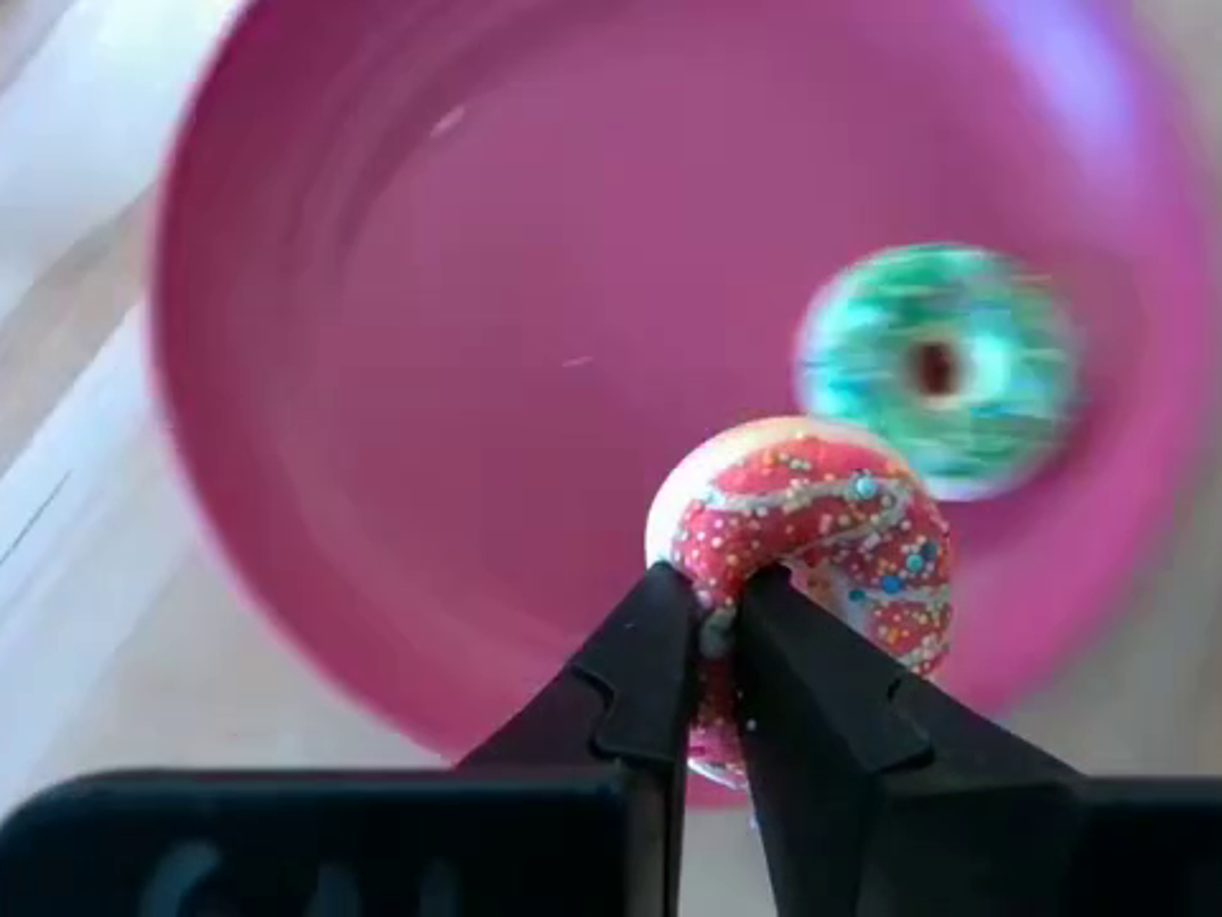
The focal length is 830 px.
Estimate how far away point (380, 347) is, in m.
0.174
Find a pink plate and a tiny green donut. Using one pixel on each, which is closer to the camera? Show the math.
Pink plate: pixel (528, 199), depth ≈ 17.9 cm
Tiny green donut: pixel (935, 347), depth ≈ 15.8 cm
Comparison: 15.8 < 17.9
Answer: tiny green donut
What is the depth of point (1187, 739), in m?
0.162
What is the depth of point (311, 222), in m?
0.174
